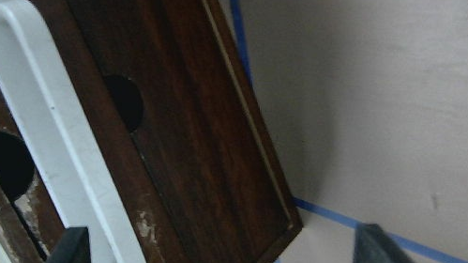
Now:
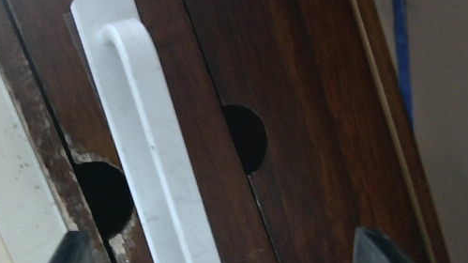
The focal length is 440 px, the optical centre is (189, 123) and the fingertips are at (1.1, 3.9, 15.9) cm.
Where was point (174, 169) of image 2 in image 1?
[74, 125]
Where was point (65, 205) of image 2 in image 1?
out of view
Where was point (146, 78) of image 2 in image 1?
[42, 49]
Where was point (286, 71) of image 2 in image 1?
[152, 45]
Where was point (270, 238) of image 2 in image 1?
[154, 183]
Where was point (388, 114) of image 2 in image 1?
[233, 76]
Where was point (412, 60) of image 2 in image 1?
[246, 32]
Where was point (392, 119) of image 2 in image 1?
[236, 80]
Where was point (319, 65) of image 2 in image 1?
[177, 39]
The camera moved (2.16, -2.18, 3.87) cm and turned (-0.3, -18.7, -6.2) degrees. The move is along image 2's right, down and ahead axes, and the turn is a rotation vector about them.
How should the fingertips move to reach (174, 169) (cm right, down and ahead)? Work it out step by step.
Same point in image 1: (74, 125)
Lens distortion: small
Without the rotation = (74, 125) rotated by (0.3, 18.7, 6.2) degrees = (220, 118)
Parallax in y = 118 − 169 = -51 px
Pixels from centre = 118 − 123 = -5 px
Depth = (focal length × move down − pixels from centre × move ahead) / parallax = (440 × (-2.18) − (-5) × 3.87) / (-51) = (-959.2 − (-19.35)) / (-51) = -939.85 / (-51) = 18.4 cm
Right of the camera = (x − centre x) × depth / focal length = (174 − 189) × 18.4 / 440 = -0.6 cm
Down from the camera = (y − centre y) × depth / focal length = (169 − 123) × 18.4 / 440 = 1.9 cm
Offset = (right, down, depth) − fingertips = (-0.6, 1.9, 18.4) − (1.1, 3.9, 15.9) = (-1.7, -2.0, 2.5) cm
Would closing now pinch that exact spot? no
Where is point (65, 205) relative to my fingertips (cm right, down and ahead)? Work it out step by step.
Same point in image 1: out of view, so can't triangulate
Depth by eye ≈ 19.8 cm
Right of the camera = (x − centre x) × depth / focal length = (65 − 189) × 19.8 / 440 = -5.6 cm
Down from the camera = (y − centre y) × depth / focal length = (205 − 123) × 19.8 / 440 = 3.7 cm
Offset = (right, down, depth) − fingertips = (-5.6, 3.7, 19.8) − (1.1, 3.9, 15.9) = (-6.7, -0.2, 3.9) cm
Would closing now pinch that exact spot? no
